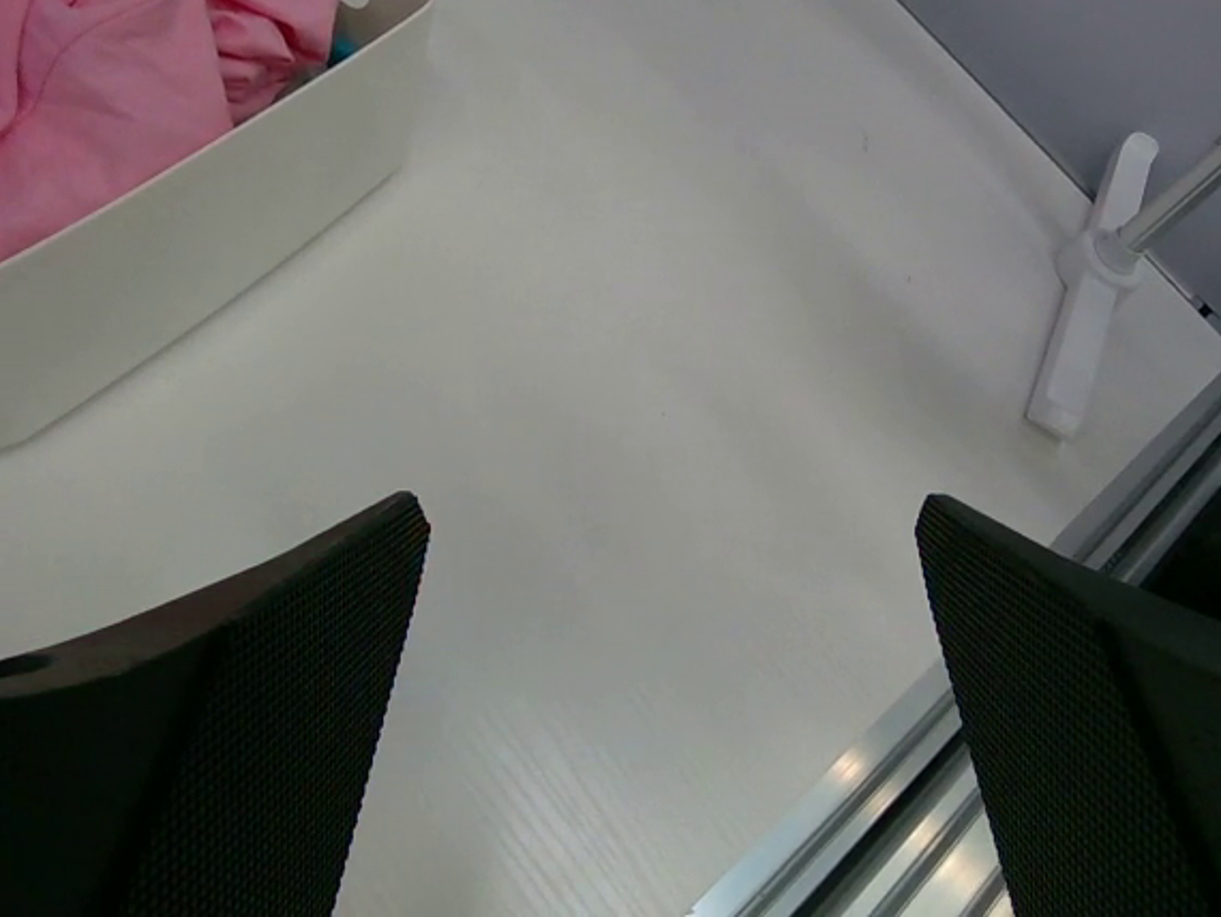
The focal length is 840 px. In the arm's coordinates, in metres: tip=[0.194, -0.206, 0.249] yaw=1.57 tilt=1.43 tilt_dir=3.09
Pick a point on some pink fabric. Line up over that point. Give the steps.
Pink fabric: at (157, 11)
Going straight down, the gripper lands at: (485, 745)
Gap right in the picture ≈ -0.161 m
Gap up in the picture ≈ 0.208 m
Picture right, in the arm's axes = (cos(yaw), sin(yaw)) = (cos(1.57), sin(1.57)) = (0.001, 1.000)
Picture up, in the arm's axes = (-sin(yaw), cos(yaw)) = (-1.000, 0.001)
Move = gap right × picture right + gap up × picture up = -0.161 × (0.001, 1.000) + 0.208 × (-1.000, 0.001) = (-0.208, -0.161) m
Target = tip + move = (0.194, -0.206) + (-0.208, -0.161) = (-0.014, -0.367) m
Length of the move = √((-0.208)² + (-0.161)²) = 0.263 m
Already lined up (within 0.02 m)? 0.263 ≥ 0.02, so no
